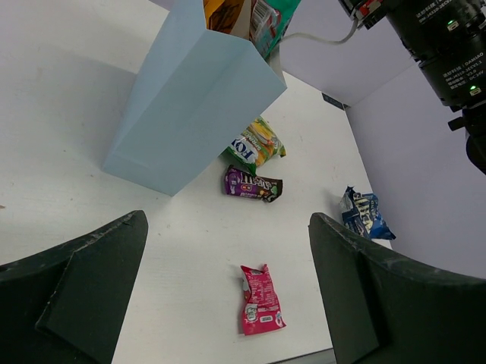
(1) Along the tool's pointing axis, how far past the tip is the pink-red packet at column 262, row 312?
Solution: 58 mm
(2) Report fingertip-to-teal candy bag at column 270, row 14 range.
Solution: 212 mm
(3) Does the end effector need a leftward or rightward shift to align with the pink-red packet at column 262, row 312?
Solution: Right
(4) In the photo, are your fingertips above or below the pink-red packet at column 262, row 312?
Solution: Above
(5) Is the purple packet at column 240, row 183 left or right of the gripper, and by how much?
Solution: Right by 9 mm
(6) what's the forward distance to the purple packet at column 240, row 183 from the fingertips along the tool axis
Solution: 264 mm
